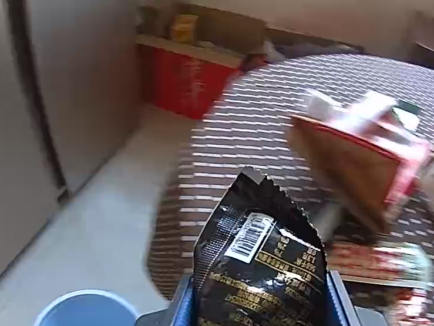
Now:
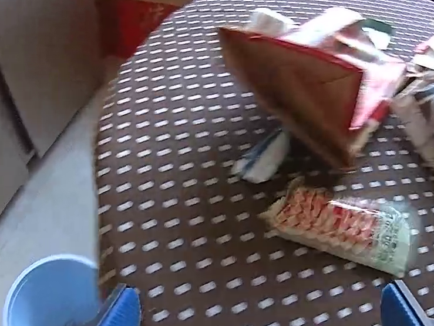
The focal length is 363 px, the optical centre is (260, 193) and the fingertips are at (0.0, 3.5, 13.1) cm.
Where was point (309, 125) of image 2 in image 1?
[357, 199]
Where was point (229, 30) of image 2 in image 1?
[298, 118]
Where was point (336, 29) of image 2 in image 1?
[375, 114]
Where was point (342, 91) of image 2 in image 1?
[384, 176]
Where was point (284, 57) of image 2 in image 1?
[340, 145]
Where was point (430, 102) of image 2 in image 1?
out of view
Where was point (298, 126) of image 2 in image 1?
[349, 200]
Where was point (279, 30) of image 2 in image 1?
[327, 111]
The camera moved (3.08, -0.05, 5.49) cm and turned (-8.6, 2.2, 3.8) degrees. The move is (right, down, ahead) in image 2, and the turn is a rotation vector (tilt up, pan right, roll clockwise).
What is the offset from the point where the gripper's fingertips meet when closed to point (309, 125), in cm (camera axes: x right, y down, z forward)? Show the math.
Match in image 1: (357, 199)
Lens distortion: too large to triangulate
Estimated depth ≈ 19.3 cm
Right of the camera = (x - centre x) · depth / focal length = (309 - 260) · 19.3 / 363 = 2.6 cm
Down from the camera = (y - centre y) · depth / focal length = (125 - 193) · 19.3 / 363 = -3.6 cm
Offset = (right, down, depth) - fingertips = (2.6, -3.6, 19.3) - (0.0, 3.5, 13.1) = (2.6, -7.1, 6.2) cm
Is that point where the fingertips would close? no
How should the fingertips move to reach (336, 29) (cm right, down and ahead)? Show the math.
Match in image 1: (375, 114)
Lens distortion: significant, but it mostly cancels in the depth
With the camera's turn undone = (375, 114) rotated by (8.6, -2.2, -3.8) degrees = (357, 48)
Shift in x = 357 - 336 = 21 px
Pixels from centre = 357 - 260 = 97 px
Depth = (focal length · move right - pixels from centre · move ahead) / shift = (363 · 3.08 - 97 · 5.49) / 21 = (1118.04 - 532.53) / 21 = 585.51 / 21 = 27.9 cm
Right of the camera ≈ 6.5 cm
Down from the camera ≈ -13.9 cm
Offset = (right, down, depth) - fingertips = (6.5, -13.9, 27.9) - (0.0, 3.5, 13.1) = (6.5, -17.4, 14.8) cm
Is that point where the fingertips would close? no
